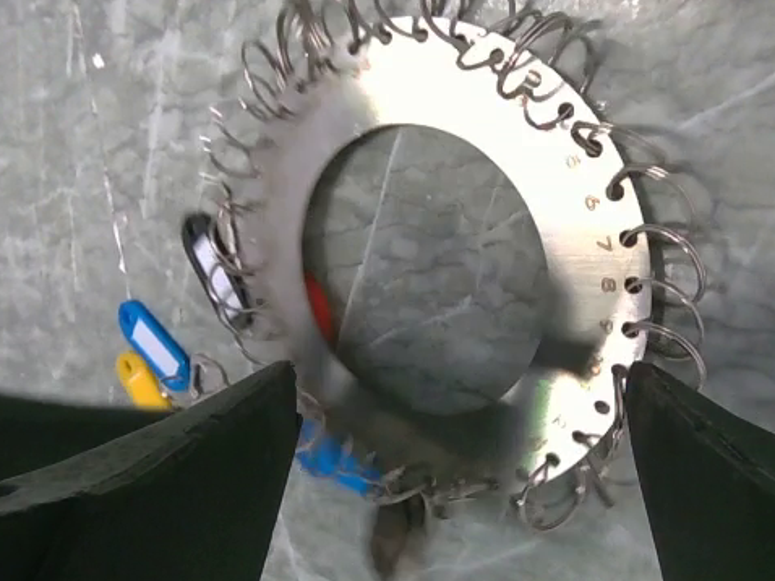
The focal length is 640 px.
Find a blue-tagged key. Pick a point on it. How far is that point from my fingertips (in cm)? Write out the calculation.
Where the fingertips would meet: at (459, 378), depth ≈ 14.9 cm
Blue-tagged key: at (143, 333), depth ≈ 27.7 cm
Ahead = object depth - fingertip depth = 27.7 - 14.9 = 12.8 cm
Right of the fingertips ≈ -14.3 cm
Down from the fingertips ≈ -0.3 cm
Distance = √(ahead² + right² + down²) = √(12.8² + (-14.3)² + (-0.3)²) = 19.2 cm
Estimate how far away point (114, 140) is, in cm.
25.1
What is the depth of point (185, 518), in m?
0.094
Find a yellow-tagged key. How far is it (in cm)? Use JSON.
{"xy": [137, 378], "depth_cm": 29.2}
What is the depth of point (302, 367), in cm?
22.5
